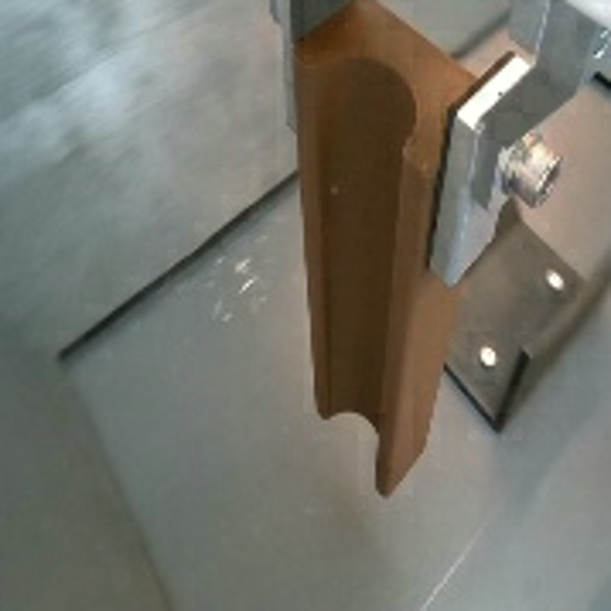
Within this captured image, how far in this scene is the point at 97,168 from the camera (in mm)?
387

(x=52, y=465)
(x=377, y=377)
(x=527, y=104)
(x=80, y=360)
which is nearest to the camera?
(x=527, y=104)

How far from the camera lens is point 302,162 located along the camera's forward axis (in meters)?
0.155

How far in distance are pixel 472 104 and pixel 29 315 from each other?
351 mm

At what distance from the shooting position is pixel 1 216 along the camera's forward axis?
1.205 feet

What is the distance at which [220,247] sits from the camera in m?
0.429

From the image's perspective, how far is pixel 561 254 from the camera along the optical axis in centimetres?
40.7

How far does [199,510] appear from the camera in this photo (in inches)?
13.37

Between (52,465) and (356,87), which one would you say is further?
(52,465)

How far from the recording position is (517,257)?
398 millimetres

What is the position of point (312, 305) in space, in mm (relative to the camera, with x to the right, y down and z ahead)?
(3, 0, 199)

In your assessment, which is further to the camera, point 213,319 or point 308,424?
point 213,319

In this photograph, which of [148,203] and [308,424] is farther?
[148,203]

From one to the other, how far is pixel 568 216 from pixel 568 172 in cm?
4.0

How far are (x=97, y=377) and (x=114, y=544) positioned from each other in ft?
0.337

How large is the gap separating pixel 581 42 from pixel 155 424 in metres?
0.329

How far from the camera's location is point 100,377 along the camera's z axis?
0.385 m

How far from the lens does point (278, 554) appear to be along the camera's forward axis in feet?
1.064

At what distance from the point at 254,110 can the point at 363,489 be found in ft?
0.778

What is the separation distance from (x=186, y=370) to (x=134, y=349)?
0.041 meters

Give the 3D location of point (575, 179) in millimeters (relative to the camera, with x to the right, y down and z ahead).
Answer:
(232, -82, 440)

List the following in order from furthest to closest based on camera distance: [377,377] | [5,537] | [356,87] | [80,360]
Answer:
[80,360] → [5,537] → [377,377] → [356,87]

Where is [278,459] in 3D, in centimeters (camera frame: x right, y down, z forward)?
(-1.7, 7.4, 35.0)
